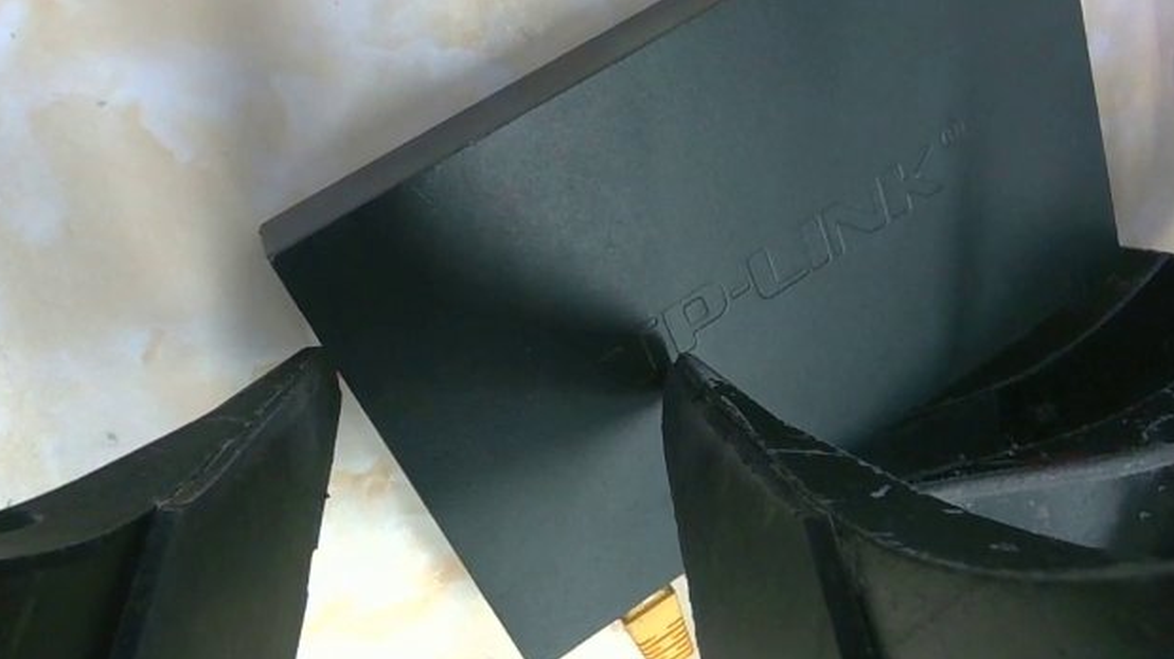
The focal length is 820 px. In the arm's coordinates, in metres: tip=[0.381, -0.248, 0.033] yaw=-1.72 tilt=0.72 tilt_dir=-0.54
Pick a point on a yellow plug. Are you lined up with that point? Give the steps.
Yellow plug: at (661, 641)
Where the gripper would land if lowered vertically: (492, 375)
Error right in the picture ≈ 0.042 m
Error up in the picture ≈ -0.069 m
Picture right, in the arm's axes = (cos(yaw), sin(yaw)) = (cos(-1.72), sin(-1.72)) = (-0.149, -0.989)
Picture up, in the arm's axes = (-sin(yaw), cos(yaw)) = (0.989, -0.149)
Move = error right * picture right + error up * picture up = 0.042 * (-0.149, -0.989) + (-0.069) * (0.989, -0.149) = (-0.074, -0.031) m
Target = tip + move = (0.381, -0.248) + (-0.074, -0.031) = (0.307, -0.279) m
Length of the move = sqrt((-0.074)^2 + (-0.031)^2) = 0.080 m
Lined up (within 0.02 m)? 0.080 >= 0.02, so no
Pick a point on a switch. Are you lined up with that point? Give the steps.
Switch: at (737, 194)
Where the gripper would land if lowered vertically: (492, 375)
Error right in the picture ≈ 0.043 m
Error up in the picture ≈ 0.033 m
Picture right, in the arm's axes = (cos(yaw), sin(yaw)) = (cos(-1.72), sin(-1.72)) = (-0.149, -0.989)
Picture up, in the arm's axes = (-sin(yaw), cos(yaw)) = (0.989, -0.149)
Move = error right * picture right + error up * picture up = 0.043 * (-0.149, -0.989) + 0.033 * (0.989, -0.149) = (0.026, -0.047) m
Target = tip + move = (0.381, -0.248) + (0.026, -0.047) = (0.407, -0.295) m
Length of the move = sqrt(0.026^2 + (-0.047)^2) = 0.054 m
Lined up (within 0.02 m)? 0.054 >= 0.02, so no
